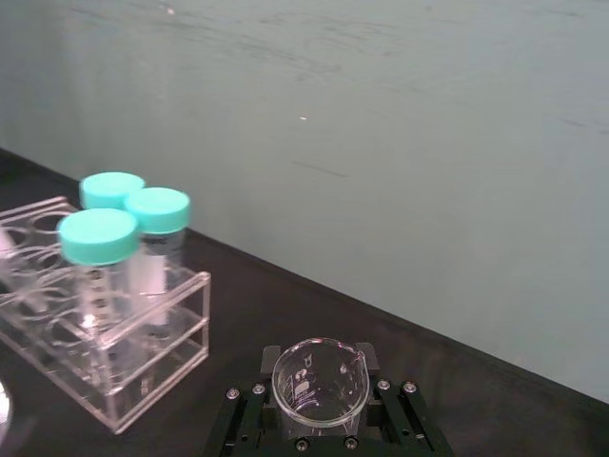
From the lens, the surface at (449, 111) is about 57.8 cm away.
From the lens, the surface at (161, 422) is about 22.5 cm away.
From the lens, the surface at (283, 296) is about 34.4 cm away.
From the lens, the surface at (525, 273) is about 63.1 cm away.
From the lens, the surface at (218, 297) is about 33.1 cm away.
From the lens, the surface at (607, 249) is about 55.7 cm away.
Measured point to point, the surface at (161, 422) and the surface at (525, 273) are 61.8 cm apart.
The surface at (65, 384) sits 23.4 cm from the camera.
